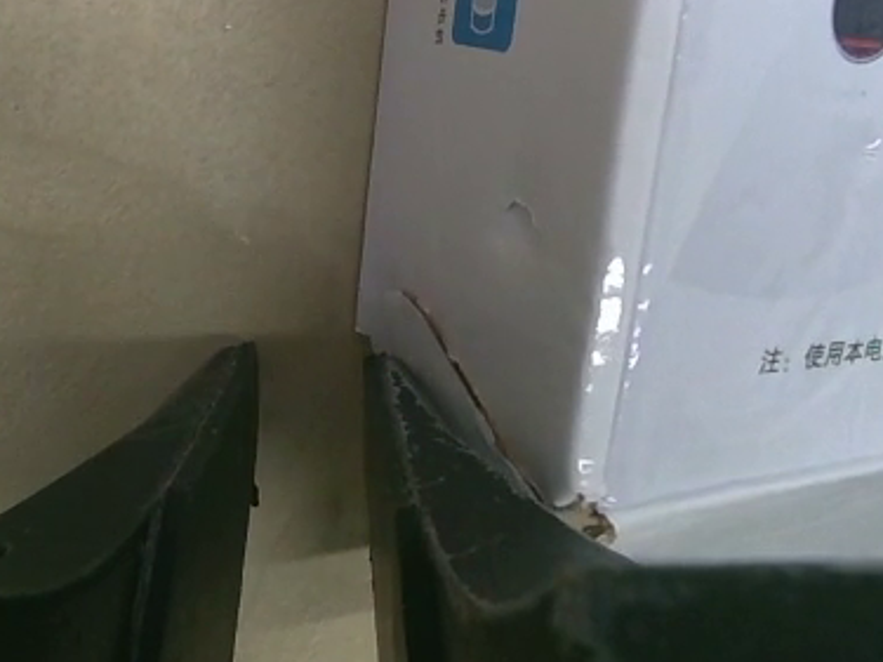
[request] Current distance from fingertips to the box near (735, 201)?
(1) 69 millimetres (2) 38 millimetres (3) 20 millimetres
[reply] 1
